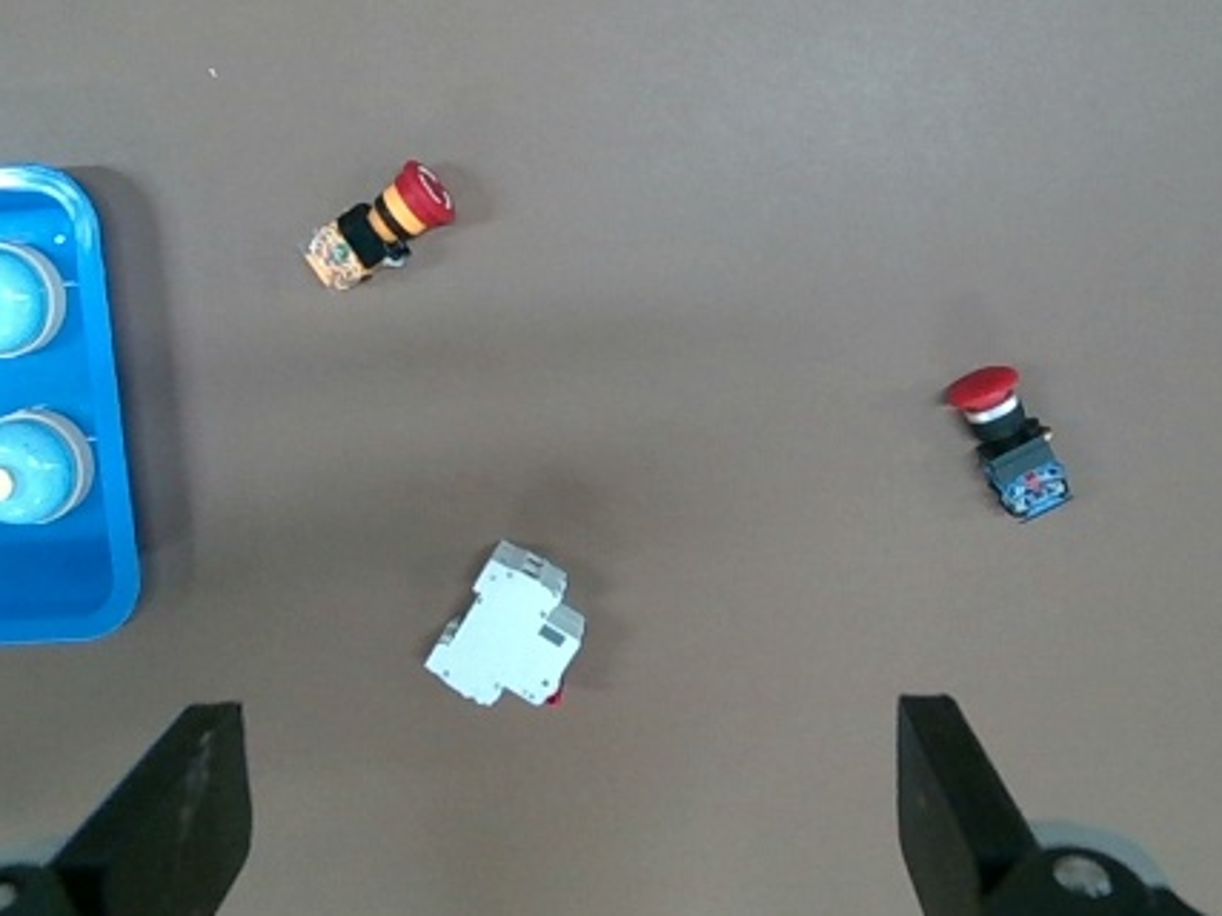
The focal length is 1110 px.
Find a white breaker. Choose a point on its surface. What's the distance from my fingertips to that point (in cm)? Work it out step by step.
Where the fingertips would meet: at (572, 719), depth ≈ 16.4 cm
White breaker: at (513, 642), depth ≈ 59.6 cm
Forward = object depth - fingertip depth = 59.6 - 16.4 = 43.2 cm
Right of the fingertips ≈ -6.0 cm
Down from the fingertips ≈ 11.6 cm
Straight-line distance = √(forward² + right² + down²) = √(43.2² + (-6.0)² + 11.6²) = 45.1 cm
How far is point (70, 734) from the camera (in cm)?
65.3
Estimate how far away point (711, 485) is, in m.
0.617
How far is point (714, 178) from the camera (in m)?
0.596
